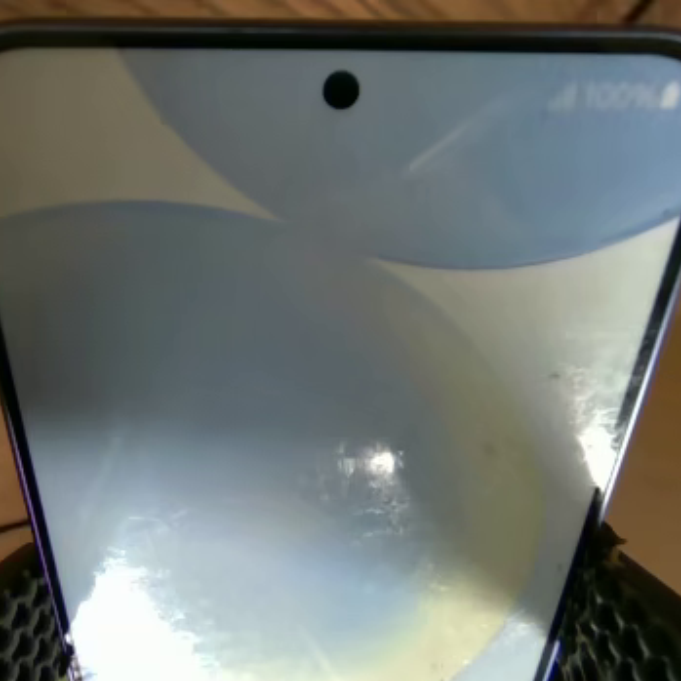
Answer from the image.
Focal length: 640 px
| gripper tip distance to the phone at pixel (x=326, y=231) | 55 millimetres |
